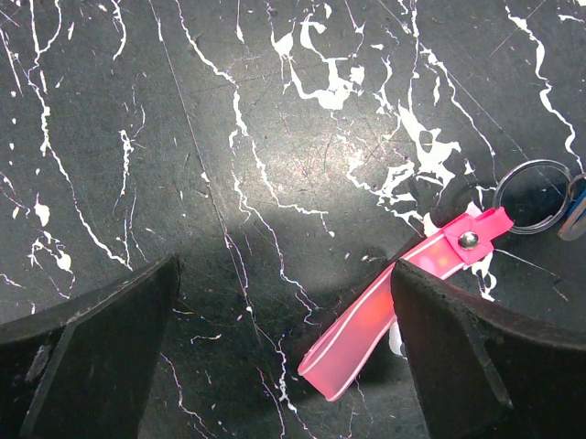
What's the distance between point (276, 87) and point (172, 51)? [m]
0.046 m
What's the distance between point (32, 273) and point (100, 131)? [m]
0.066 m
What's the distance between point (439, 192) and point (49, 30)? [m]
0.179 m
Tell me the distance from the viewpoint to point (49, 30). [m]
0.149 m
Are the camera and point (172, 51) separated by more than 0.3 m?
No
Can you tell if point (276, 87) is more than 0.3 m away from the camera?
No
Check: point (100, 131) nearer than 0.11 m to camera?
No
